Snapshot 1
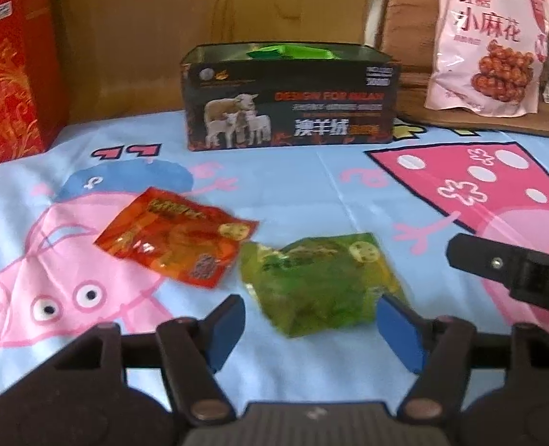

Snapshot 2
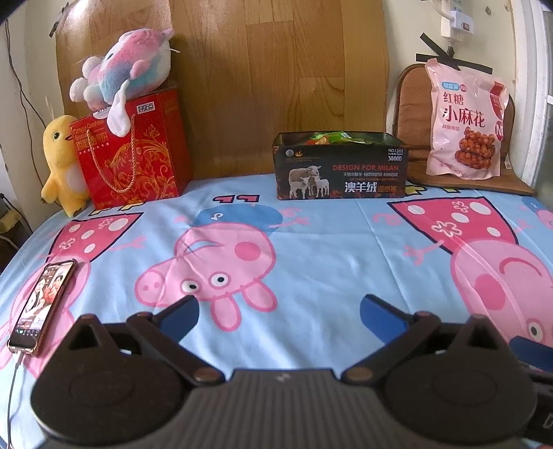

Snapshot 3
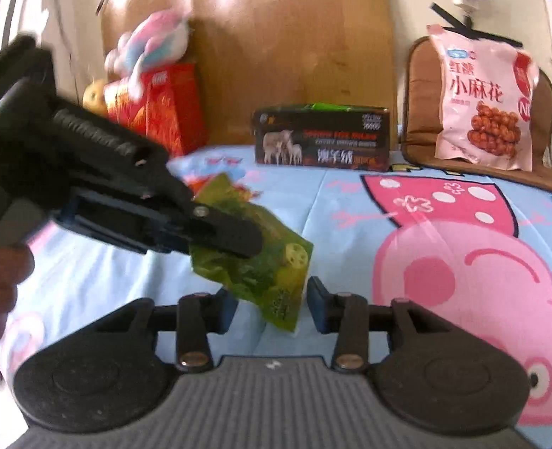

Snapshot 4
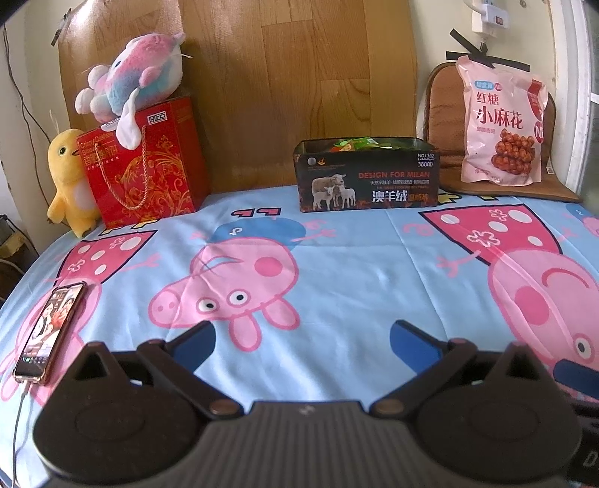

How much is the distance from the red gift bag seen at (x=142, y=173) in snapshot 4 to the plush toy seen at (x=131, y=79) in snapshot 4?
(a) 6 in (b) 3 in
(a)
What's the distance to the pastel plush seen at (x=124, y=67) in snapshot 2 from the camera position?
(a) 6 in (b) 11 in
(b)
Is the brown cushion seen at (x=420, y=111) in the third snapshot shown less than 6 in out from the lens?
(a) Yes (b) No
(b)
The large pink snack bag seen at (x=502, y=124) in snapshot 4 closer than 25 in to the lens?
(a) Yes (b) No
(a)
